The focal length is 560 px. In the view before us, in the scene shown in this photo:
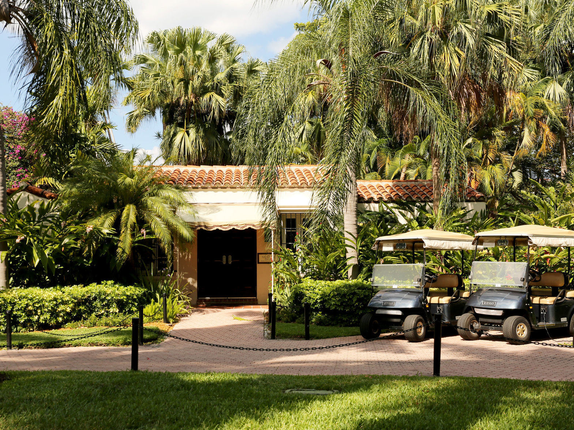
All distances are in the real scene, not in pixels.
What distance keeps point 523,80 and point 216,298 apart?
10271 millimetres

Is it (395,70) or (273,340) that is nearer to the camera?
(273,340)

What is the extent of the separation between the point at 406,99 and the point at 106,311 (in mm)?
8471

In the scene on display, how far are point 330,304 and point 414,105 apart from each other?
4.95m

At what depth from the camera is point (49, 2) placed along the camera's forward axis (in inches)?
461

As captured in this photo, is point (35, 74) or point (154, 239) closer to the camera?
point (35, 74)

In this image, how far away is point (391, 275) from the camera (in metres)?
11.0

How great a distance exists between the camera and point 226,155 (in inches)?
973

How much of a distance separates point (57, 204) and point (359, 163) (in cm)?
732

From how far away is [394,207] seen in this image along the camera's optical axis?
15.5m

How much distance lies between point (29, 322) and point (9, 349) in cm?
197

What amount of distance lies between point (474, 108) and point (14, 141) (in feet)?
54.0

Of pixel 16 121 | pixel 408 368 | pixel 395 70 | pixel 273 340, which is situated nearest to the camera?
pixel 408 368

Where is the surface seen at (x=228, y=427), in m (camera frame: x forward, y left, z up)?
(4.88, 0.51, -1.84)

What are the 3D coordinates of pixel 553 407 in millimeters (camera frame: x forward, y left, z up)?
(5482, -2553, -1853)

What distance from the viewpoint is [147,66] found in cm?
2418

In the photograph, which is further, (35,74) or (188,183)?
(188,183)

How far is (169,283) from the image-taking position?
15.7 meters

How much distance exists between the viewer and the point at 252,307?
16096 millimetres

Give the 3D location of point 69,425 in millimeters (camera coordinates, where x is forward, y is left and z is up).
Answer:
(4813, 1877, -1812)

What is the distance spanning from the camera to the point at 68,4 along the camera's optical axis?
11694mm

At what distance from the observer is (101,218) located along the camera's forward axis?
13.0 metres

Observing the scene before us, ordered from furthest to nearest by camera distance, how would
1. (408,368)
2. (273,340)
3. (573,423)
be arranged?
(273,340)
(408,368)
(573,423)
